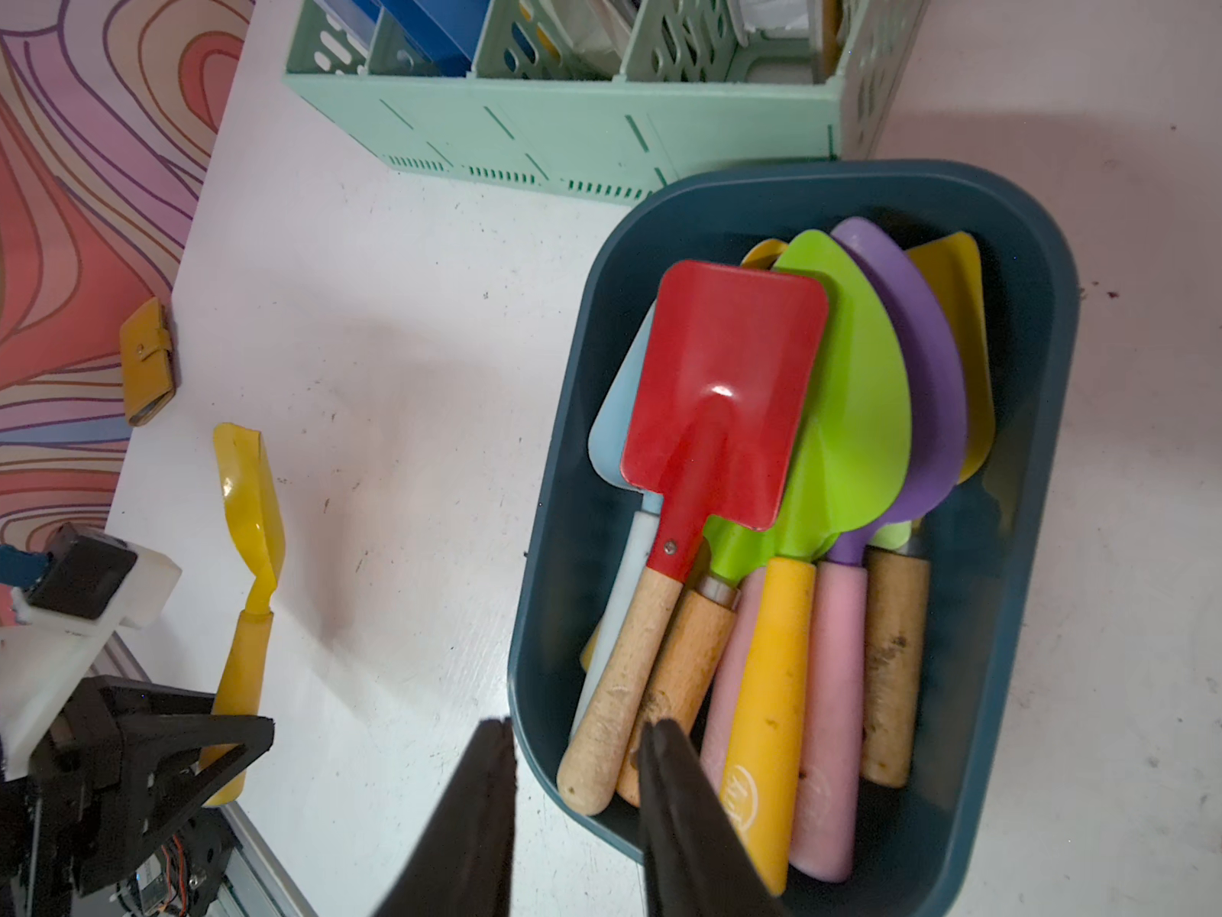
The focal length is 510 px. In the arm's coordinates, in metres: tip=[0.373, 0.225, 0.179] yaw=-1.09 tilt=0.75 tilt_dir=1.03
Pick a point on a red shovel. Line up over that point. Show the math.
Red shovel: pixel (736, 322)
Where the gripper would land: (727, 643)
Gap right in the picture ≈ 0.012 m
Gap up in the picture ≈ 0.114 m
Picture right, in the arm's axes = (cos(yaw), sin(yaw)) = (cos(-1.09), sin(-1.09)) = (0.462, -0.887)
Picture up, in the arm's axes = (-sin(yaw), cos(yaw)) = (0.887, 0.462)
Move = gap right * picture right + gap up * picture up = 0.012 * (0.462, -0.887) + 0.114 * (0.887, 0.462) = (0.107, 0.042) m
New position = tip + move = (0.373, 0.225) + (0.107, 0.042) = (0.480, 0.267) m
Distance to move = sqrt(0.107^2 + 0.042^2) = 0.115 m
Already lined up (within 0.02 m)? 0.115 >= 0.02, so no
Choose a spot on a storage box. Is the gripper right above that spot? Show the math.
Storage box: pixel (711, 215)
Where the gripper would land: (727, 643)
Gap right in the picture ≈ 0.001 m
Gap up in the picture ≈ 0.165 m
Picture right, in the arm's axes = (cos(yaw), sin(yaw)) = (cos(-1.09), sin(-1.09)) = (0.462, -0.887)
Picture up, in the arm's axes = (-sin(yaw), cos(yaw)) = (0.887, 0.462)
Move = gap right * picture right + gap up * picture up = 0.001 * (0.462, -0.887) + 0.165 * (0.887, 0.462) = (0.147, 0.075) m
New position = tip + move = (0.373, 0.225) + (0.147, 0.075) = (0.520, 0.300) m
Distance to move = sqrt(0.147^2 + 0.075^2) = 0.165 m
Lined up (within 0.02 m)? 0.165 >= 0.02, so no
